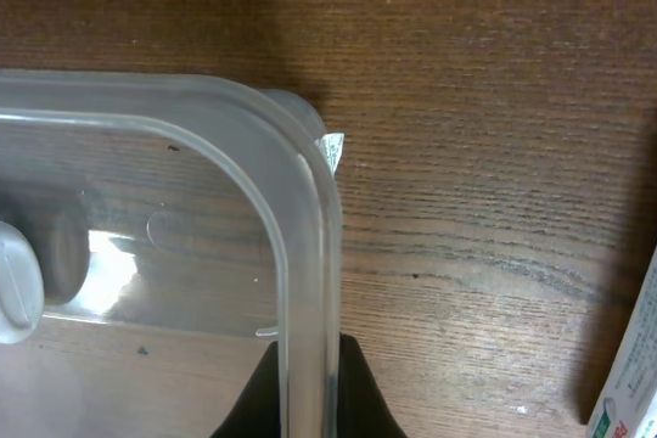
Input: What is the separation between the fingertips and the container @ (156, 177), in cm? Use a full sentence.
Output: The distance separating the container @ (156, 177) from the fingertips is 10 centimetres.
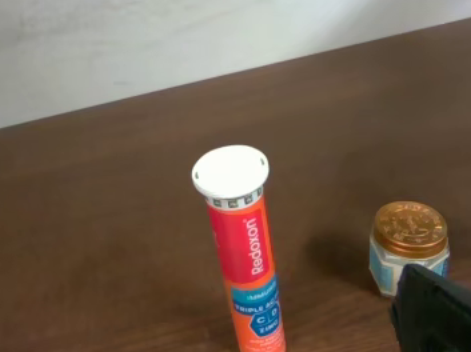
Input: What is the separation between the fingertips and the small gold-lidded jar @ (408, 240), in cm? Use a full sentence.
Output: The distance separating the small gold-lidded jar @ (408, 240) from the fingertips is 19 centimetres.
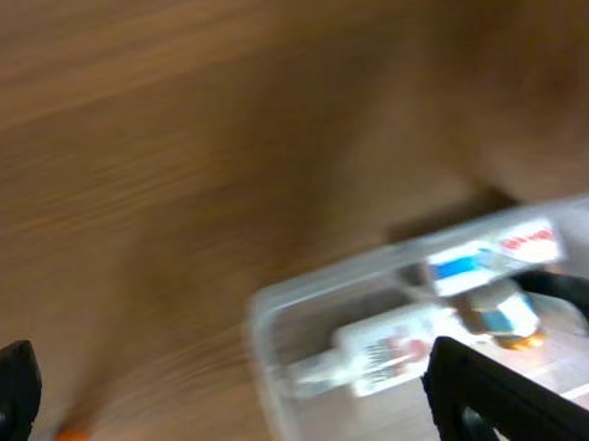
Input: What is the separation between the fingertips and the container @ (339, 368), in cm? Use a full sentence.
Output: The distance separating the container @ (339, 368) from the fingertips is 27 centimetres.
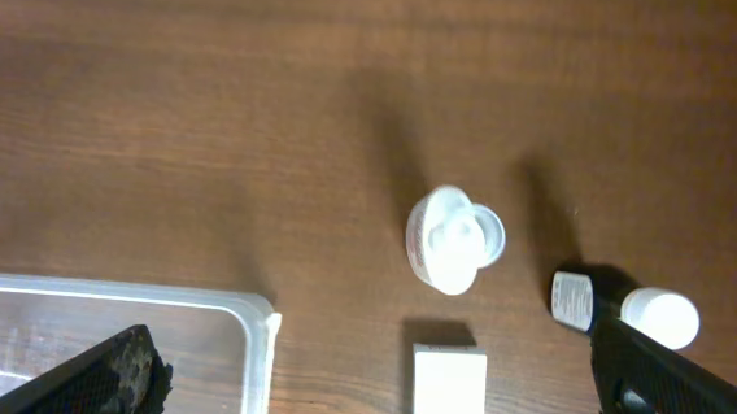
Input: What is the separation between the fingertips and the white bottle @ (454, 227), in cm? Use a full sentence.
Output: The distance separating the white bottle @ (454, 227) from the fingertips is 14 centimetres.
